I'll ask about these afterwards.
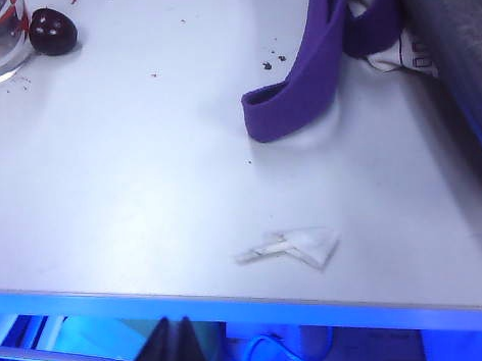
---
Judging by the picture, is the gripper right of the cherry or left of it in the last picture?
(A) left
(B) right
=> (B)
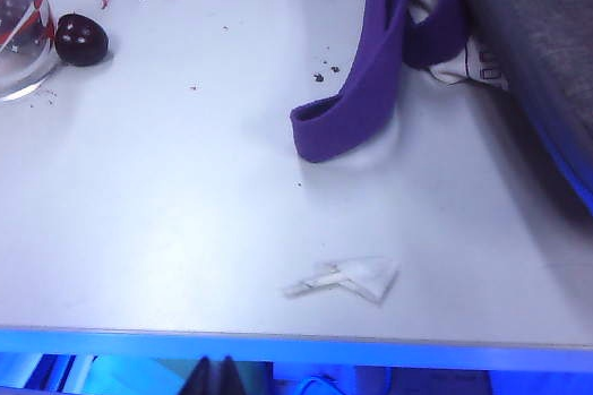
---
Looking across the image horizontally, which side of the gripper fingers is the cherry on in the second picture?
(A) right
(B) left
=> (B)
